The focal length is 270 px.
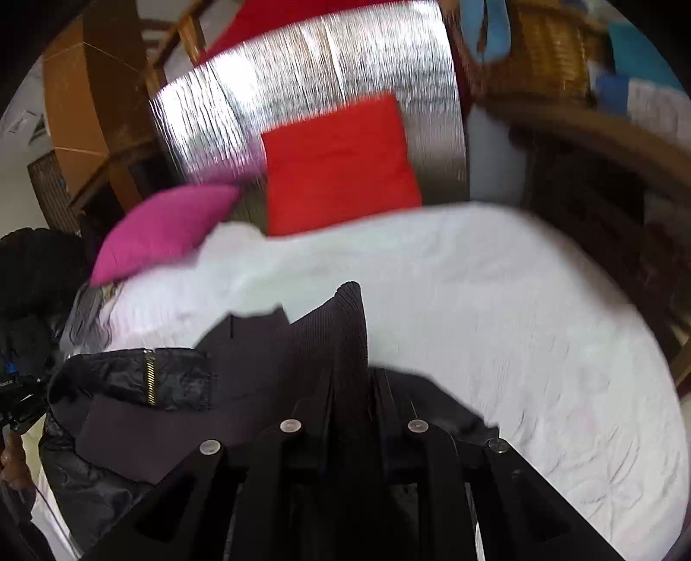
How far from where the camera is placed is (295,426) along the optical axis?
7.6 centimetres

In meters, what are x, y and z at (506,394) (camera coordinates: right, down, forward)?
(0.145, 0.083, 0.203)

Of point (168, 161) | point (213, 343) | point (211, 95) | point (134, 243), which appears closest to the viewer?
point (213, 343)

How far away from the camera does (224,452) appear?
67 millimetres

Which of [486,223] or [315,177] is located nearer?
[486,223]

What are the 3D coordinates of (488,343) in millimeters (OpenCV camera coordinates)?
(147, 41, 250)

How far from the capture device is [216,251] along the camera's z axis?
0.520 m

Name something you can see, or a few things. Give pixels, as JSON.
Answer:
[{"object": "ribbed band", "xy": [350, 328]}, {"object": "gold zipper", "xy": [150, 382]}]

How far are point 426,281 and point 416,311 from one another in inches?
2.34

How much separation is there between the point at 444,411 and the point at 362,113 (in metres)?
0.738

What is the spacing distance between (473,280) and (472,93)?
629 mm

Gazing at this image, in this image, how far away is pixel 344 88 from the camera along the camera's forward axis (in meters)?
0.588

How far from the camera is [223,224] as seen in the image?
60.9 cm

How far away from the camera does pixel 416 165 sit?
2.396 ft

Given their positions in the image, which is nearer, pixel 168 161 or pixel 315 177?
pixel 315 177

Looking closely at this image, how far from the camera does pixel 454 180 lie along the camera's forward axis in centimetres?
73.9

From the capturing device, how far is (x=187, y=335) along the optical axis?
40.2 cm

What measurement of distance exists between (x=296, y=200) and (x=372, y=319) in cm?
44.8
